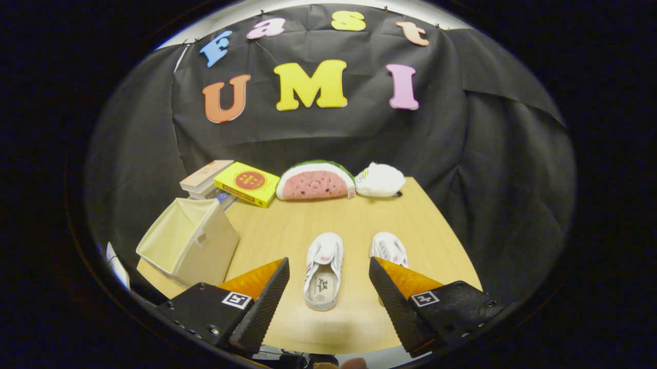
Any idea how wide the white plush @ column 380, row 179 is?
Approx. 0.200 meters.
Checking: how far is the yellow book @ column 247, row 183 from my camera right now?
Approx. 0.607 meters.
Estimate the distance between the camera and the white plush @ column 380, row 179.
Approx. 0.589 meters.
